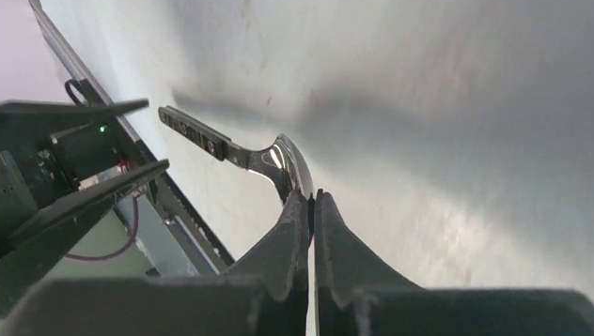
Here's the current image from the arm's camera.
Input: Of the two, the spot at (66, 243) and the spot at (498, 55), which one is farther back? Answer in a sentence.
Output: Of the pair the spot at (66, 243) and the spot at (498, 55), the one farther out is the spot at (66, 243).
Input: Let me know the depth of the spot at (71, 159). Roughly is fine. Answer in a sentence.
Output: The spot at (71, 159) lies at roughly 0.49 metres from the camera.
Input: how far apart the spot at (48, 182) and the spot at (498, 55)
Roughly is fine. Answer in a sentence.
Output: The distance of the spot at (48, 182) from the spot at (498, 55) is about 0.49 metres.
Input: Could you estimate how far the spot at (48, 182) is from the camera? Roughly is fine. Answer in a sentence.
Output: The spot at (48, 182) appears at a camera distance of 0.46 metres.
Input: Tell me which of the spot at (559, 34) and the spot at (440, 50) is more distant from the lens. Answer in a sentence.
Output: Between the spot at (559, 34) and the spot at (440, 50), the greater distance from the camera belongs to the spot at (440, 50).
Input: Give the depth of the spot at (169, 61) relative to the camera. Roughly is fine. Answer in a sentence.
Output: Seen from the camera, the spot at (169, 61) lies at a depth of 0.28 metres.
